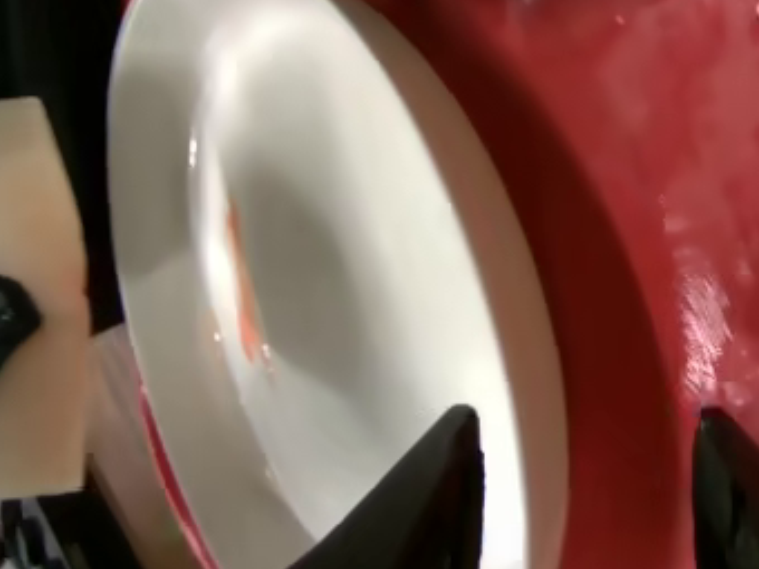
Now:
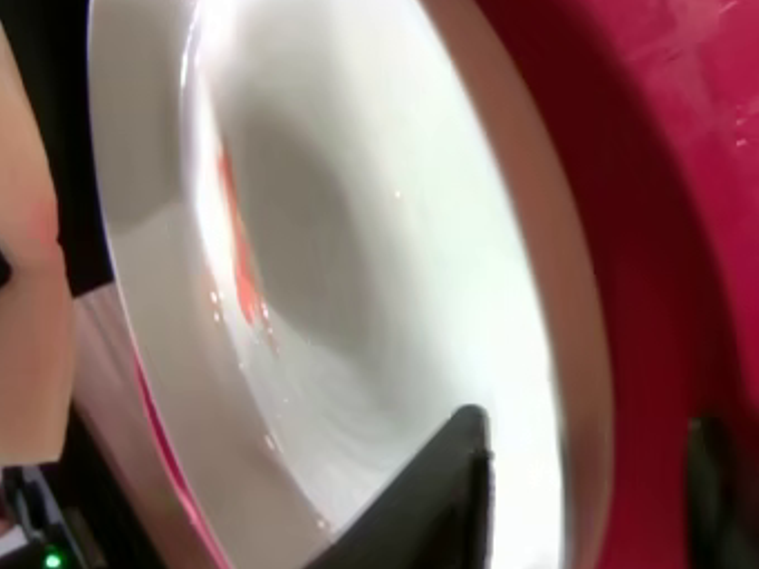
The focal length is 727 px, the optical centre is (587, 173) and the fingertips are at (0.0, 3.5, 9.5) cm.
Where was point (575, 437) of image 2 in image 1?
[533, 456]
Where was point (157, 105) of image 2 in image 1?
[170, 167]
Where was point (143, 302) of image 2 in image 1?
[152, 339]
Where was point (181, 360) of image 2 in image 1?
[186, 396]
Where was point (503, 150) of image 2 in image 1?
[466, 212]
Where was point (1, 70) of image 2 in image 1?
[42, 145]
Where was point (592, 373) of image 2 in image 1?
[548, 406]
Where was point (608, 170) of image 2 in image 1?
[561, 234]
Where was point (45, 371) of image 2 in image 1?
[68, 408]
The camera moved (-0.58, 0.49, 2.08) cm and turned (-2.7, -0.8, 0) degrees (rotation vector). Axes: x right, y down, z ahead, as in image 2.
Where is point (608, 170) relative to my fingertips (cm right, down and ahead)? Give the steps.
Same point in image 1: (561, 234)
Lens distortion: small
Without the rotation = (561, 234) rotated by (2.7, 0.8, 0) degrees = (571, 200)
Disparity in x = 571 − 608 = -37 px
Pixels from centre = 571 − 587 = -16 px
Depth = (focal length × move right − pixels from centre × move ahead) / disparity = (727 × (-0.58) − (-16) × 2.08) / (-37) = (-421.66 − (-33.28)) / (-37) = -388.38 / (-37) = 10.5 cm
Right of the camera = (x − centre x) × depth / focal length = (608 − 587) × 10.5 / 727 = 0.3 cm
Down from the camera = (y − centre y) × depth / focal length = (170 − 173) × 10.5 / 727 = 0.0 cm
Offset = (right, down, depth) − fingertips = (0.3, 0.0, 10.5) − (0.0, 3.5, 9.5) = (0.3, -3.5, 1.0) cm
Between the fingers? no
